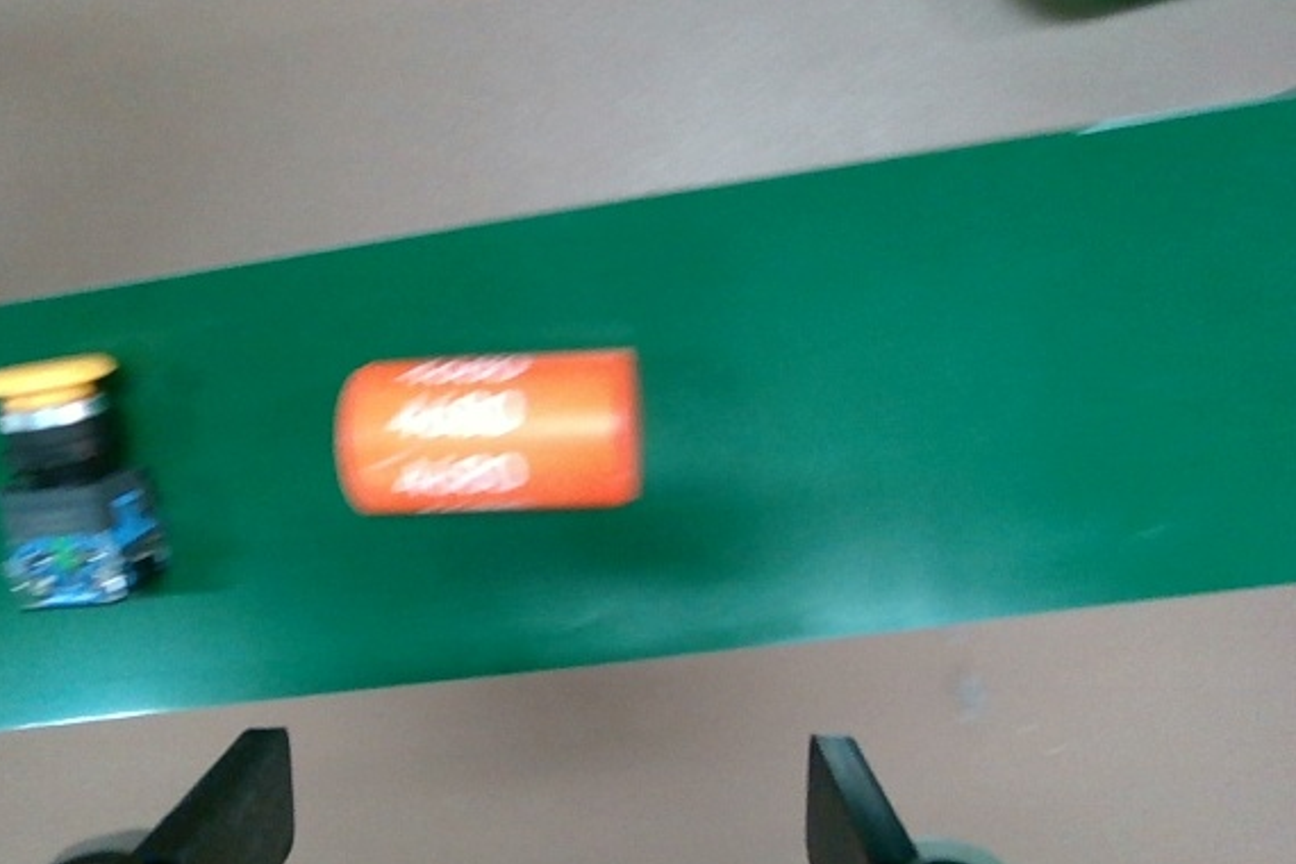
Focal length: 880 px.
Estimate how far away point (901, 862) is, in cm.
11.3
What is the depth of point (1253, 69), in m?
0.32
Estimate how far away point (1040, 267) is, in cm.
26.7
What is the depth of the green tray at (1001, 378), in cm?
28.5
